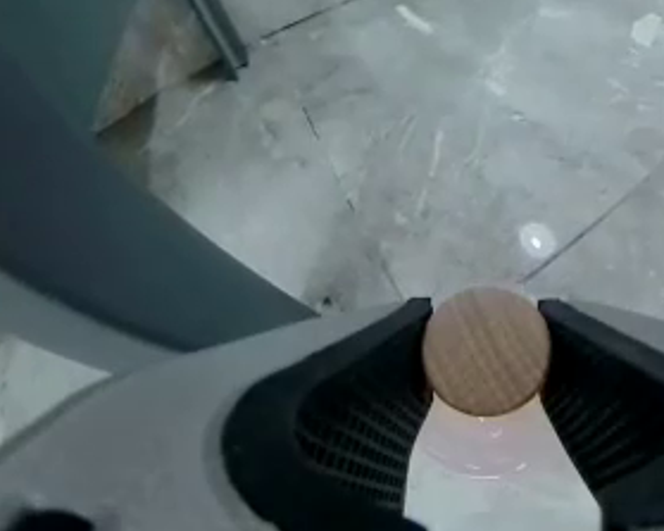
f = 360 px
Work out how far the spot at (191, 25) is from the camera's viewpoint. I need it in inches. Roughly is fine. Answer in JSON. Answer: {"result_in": 14}
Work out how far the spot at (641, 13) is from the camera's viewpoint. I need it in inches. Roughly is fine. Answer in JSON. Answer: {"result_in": 8}
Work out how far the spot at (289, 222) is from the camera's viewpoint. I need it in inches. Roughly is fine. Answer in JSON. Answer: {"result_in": 10}
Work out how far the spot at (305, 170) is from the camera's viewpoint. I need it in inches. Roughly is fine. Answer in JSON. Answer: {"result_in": 11}
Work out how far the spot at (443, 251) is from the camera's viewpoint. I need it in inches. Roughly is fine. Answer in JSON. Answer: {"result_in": 8}
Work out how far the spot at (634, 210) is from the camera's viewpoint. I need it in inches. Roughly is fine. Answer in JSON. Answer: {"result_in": 6}
